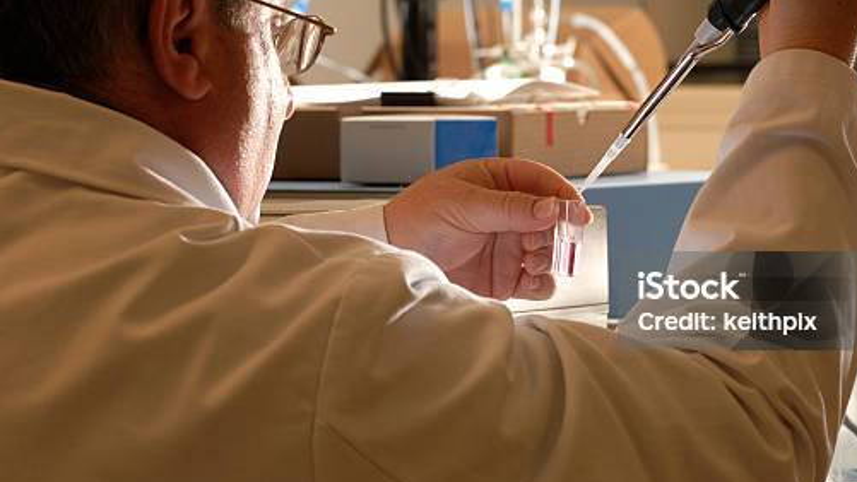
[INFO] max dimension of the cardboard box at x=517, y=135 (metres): 0.32
